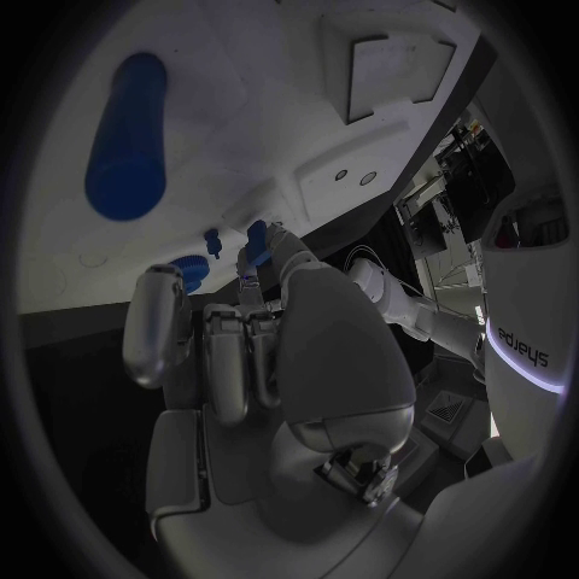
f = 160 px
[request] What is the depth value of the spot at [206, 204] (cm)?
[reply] About 10.7cm.
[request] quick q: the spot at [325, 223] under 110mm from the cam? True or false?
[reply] False.
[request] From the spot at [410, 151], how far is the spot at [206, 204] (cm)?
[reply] About 23.3cm.
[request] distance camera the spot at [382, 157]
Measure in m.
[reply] About 0.130m.
